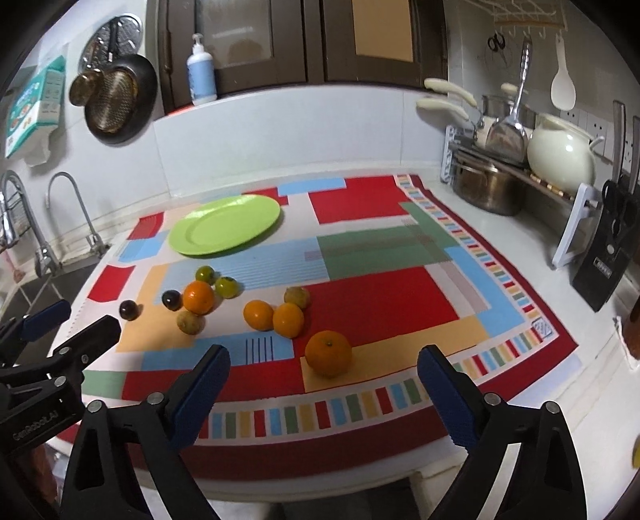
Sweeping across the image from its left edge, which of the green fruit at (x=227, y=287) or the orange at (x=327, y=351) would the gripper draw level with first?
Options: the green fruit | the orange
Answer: the green fruit
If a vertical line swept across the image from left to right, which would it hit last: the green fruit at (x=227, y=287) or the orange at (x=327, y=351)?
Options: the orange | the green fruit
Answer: the orange
